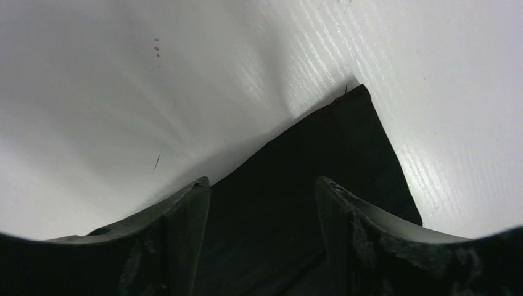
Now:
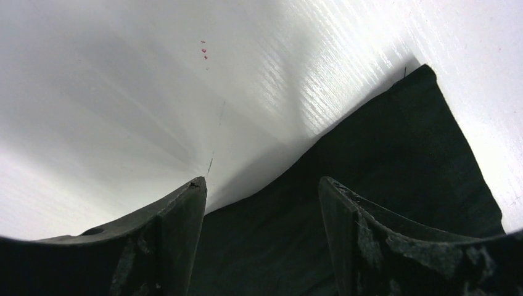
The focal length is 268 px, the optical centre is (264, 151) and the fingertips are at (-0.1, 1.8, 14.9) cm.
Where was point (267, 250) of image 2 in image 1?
[211, 249]
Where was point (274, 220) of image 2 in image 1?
[219, 219]
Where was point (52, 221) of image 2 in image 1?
out of view
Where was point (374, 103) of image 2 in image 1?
[317, 115]
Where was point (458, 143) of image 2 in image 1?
[389, 157]
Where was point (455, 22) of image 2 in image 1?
[389, 50]
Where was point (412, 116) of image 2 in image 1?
[350, 130]
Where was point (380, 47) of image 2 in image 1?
[325, 64]
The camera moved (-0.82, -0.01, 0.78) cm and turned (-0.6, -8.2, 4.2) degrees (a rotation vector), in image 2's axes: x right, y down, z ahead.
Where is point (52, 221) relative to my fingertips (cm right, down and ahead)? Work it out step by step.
In image 1: out of view, so can't triangulate
Depth by eye ≈ 16.2 cm
Right of the camera ≈ -13.0 cm
Down from the camera ≈ 4.3 cm
Offset = (right, down, depth) - fingertips = (-13.0, 4.3, 16.2) - (-0.1, 1.8, 14.9) = (-12.9, 2.5, 1.3) cm
Between the fingers? no
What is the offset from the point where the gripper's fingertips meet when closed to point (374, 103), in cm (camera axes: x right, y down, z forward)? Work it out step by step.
In image 1: (317, 115)
Lens distortion: small
Without the rotation = (317, 115) rotated by (0.6, 8.2, -4.2) degrees = (355, 105)
Parallax in x = 355 - 374 = -19 px
Pixels from centre = 355 - 264 = 91 px
Depth = (focal length × move right - pixels from centre × move ahead) / parallax = (268 × (-0.82) - 91 × 0.78) / (-19) = (-219.76 - 70.98) / (-19) = -290.74 / (-19) = 15.3 cm
Right of the camera = (x - centre x) × depth / focal length = (374 - 264) × 15.3 / 268 = 6.3 cm
Down from the camera = (y - centre y) × depth / focal length = (103 - 151) × 15.3 / 268 = -2.7 cm
Offset = (right, down, depth) - fingertips = (6.3, -2.7, 15.3) - (-0.1, 1.8, 14.9) = (6.4, -4.5, 0.4) cm
Between the fingers? no
